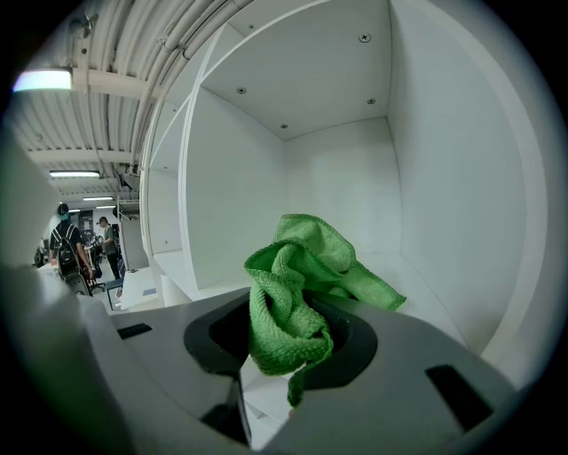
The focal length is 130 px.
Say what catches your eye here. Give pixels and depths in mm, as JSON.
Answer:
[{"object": "green cloth", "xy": [302, 284], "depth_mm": 96}]

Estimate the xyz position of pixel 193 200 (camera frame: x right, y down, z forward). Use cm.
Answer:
(-11.1, -3.0, 14.5)

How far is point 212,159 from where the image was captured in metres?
0.16

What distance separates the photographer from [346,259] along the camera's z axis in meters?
0.10

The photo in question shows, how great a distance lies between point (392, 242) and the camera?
0.733 feet

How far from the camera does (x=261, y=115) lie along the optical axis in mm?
218

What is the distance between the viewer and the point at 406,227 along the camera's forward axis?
0.619 ft

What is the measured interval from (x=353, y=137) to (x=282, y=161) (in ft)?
0.57

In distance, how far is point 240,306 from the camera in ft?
0.24

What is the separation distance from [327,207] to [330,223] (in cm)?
3.6

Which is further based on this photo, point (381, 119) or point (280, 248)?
point (381, 119)

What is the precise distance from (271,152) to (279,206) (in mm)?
124

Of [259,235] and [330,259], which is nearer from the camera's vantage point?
[330,259]

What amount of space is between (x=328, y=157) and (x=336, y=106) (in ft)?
0.35

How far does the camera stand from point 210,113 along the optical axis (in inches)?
5.87

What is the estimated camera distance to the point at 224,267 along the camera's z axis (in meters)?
0.18

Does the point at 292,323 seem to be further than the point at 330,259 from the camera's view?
No

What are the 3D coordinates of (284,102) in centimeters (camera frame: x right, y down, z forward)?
(0.0, -21.6, 18.9)
